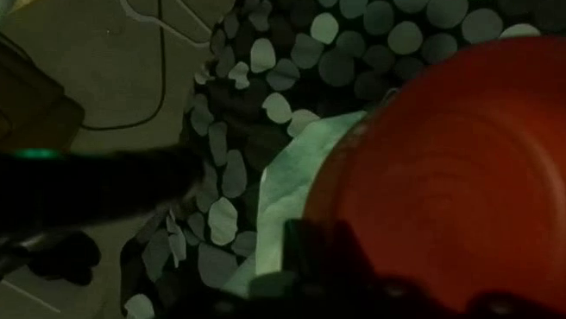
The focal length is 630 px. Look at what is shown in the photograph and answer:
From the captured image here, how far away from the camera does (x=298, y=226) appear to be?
6.53 inches

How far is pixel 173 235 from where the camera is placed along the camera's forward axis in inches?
46.89

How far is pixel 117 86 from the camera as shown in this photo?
1.86m

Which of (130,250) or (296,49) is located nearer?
(296,49)

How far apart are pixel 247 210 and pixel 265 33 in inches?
10.79

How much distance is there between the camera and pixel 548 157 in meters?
0.21

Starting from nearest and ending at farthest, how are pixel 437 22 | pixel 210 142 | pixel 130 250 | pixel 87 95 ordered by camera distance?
1. pixel 437 22
2. pixel 210 142
3. pixel 130 250
4. pixel 87 95

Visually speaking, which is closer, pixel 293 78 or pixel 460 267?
pixel 460 267

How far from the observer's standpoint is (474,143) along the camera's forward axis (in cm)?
20.5

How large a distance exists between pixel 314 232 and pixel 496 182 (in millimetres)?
74

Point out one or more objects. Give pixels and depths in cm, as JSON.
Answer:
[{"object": "bowl", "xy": [523, 187], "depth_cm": 21.0}]

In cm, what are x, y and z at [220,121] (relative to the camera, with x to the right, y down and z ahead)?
(-10.3, -6.1, 102.8)

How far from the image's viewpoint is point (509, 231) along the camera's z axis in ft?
0.70

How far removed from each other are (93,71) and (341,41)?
1204mm

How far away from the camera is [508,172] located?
208 millimetres

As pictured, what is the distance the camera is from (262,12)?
92.4 centimetres

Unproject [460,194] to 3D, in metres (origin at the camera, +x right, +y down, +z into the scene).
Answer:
(0.055, 0.011, 0.209)
